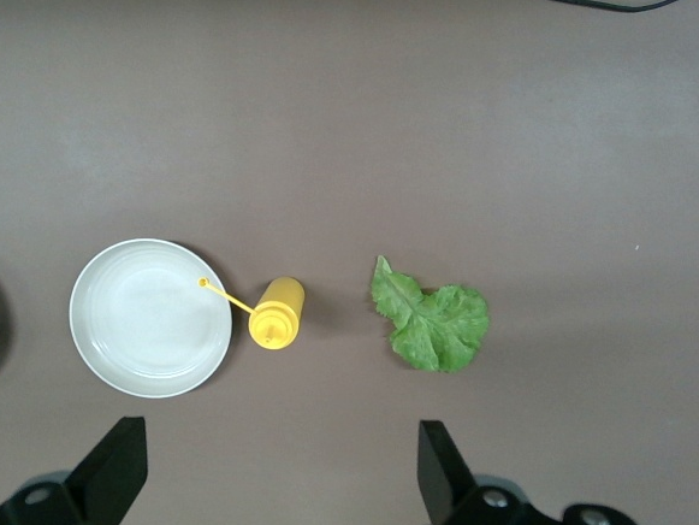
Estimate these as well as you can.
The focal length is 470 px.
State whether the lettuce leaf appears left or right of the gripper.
right

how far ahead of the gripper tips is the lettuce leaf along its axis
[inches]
15.6 in

